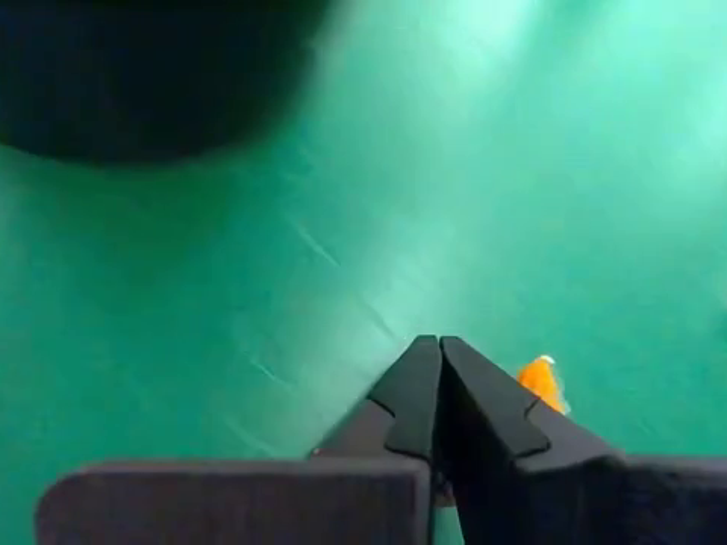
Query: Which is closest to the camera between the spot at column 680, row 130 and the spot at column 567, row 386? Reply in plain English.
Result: It's the spot at column 567, row 386.
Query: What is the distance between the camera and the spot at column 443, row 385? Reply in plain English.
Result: 8.6 centimeters, roughly.
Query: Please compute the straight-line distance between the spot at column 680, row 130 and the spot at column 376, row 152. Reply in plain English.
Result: I'd say 11.2 centimeters.
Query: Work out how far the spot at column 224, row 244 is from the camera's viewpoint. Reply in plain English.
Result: That's 10.9 centimeters.
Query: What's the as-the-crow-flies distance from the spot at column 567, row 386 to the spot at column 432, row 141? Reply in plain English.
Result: Around 7.3 centimeters, point to point.
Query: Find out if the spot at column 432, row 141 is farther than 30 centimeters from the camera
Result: No.
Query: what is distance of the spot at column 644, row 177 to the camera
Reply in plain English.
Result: The depth is 14.8 centimeters.
